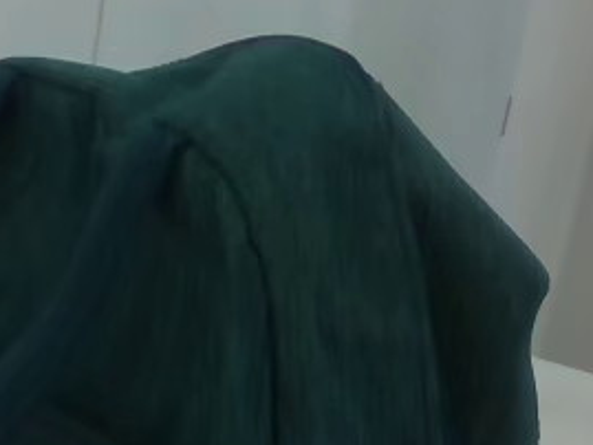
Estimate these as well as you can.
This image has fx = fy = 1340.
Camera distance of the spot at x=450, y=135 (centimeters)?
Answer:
around 119.8 centimeters
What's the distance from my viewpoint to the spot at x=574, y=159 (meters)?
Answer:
around 1.505 meters
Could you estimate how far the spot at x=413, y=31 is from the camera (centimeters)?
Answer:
around 107.6 centimeters
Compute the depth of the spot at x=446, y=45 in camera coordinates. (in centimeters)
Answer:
around 113.6 centimeters
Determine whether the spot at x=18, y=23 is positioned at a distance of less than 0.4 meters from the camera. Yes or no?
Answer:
no
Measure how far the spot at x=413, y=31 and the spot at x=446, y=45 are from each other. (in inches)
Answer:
around 2.7 inches
